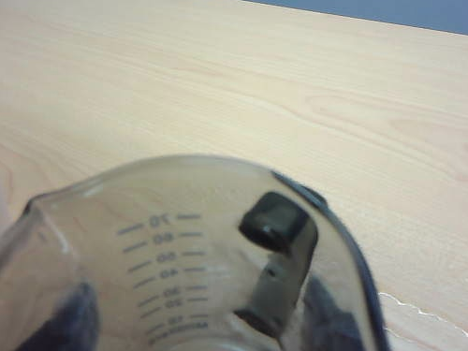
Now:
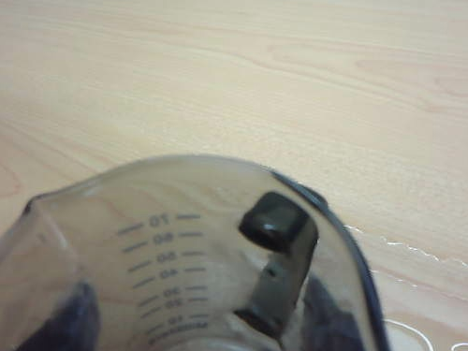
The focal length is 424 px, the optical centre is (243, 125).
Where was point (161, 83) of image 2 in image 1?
[208, 130]
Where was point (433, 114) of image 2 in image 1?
[463, 183]
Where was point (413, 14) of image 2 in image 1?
[445, 71]
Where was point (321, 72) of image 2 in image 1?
[357, 129]
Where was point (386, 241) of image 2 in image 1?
[418, 312]
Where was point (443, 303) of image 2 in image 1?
out of view
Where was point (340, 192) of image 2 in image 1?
[376, 258]
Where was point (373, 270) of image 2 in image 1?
[407, 341]
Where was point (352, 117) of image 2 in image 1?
[387, 180]
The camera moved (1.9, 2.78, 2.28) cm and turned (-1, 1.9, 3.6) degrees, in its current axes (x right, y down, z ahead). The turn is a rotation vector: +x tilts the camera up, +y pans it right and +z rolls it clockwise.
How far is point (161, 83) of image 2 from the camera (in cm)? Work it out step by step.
Same point in image 1: (208, 130)
Lens distortion: small
Corrected for the turn = (208, 130) rotated by (1, -1.9, -3.6) degrees = (194, 125)
Parallax in y = 125 - 83 = 42 px
Pixels from centre = 125 - 125 = 0 px
Depth = (focal length × move down - pixels from centre × move ahead) / parallax = (424 × 2.78 - 0 × 2.28) / 42 = (1178.72 - 0) / 42 = 1178.72 / 42 = 28.1 cm
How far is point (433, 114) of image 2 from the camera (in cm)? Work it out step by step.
Same point in image 1: (463, 183)
Lens distortion: small
Corrected for the turn = (463, 183) rotated by (1, -1.9, -3.6) degrees = (448, 161)
Parallax in y = 161 - 114 = 47 px
Pixels from centre = 161 - 125 = 36 px
Depth = (focal length × move down - pixels from centre × move ahead) / parallax = (424 × 2.78 - 36 × 2.28) / 47 = (1178.72 - 82.08) / 47 = 1096.64 / 47 = 23.3 cm
